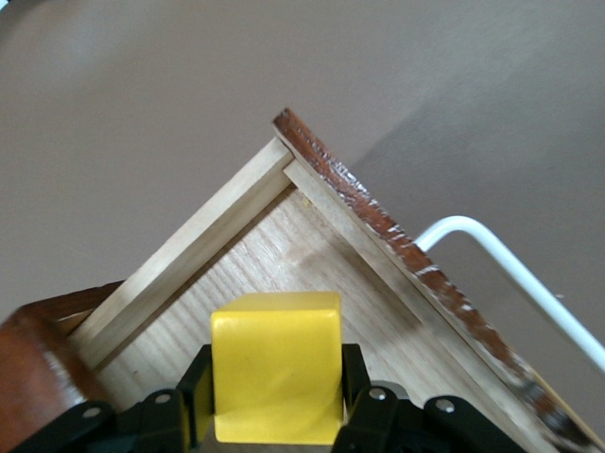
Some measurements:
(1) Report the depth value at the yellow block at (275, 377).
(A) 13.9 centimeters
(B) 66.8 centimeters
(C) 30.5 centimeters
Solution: (A)
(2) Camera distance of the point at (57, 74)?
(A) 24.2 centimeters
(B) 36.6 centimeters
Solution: (B)
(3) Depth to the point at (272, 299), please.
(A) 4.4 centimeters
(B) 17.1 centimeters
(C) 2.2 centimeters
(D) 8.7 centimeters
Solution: (B)
